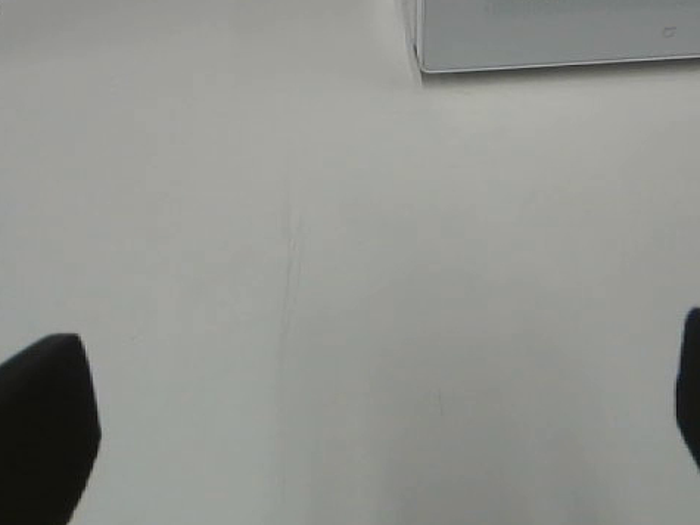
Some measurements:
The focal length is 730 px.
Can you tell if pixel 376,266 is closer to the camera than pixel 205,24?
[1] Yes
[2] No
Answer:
[1] Yes
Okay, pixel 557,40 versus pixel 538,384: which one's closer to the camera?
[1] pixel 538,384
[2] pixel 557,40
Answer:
[1] pixel 538,384
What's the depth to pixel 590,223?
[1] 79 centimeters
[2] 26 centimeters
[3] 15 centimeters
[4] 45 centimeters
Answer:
[4] 45 centimeters
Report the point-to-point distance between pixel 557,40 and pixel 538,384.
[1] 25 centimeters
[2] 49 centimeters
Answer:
[1] 25 centimeters
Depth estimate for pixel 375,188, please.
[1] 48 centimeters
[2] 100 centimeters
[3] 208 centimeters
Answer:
[1] 48 centimeters
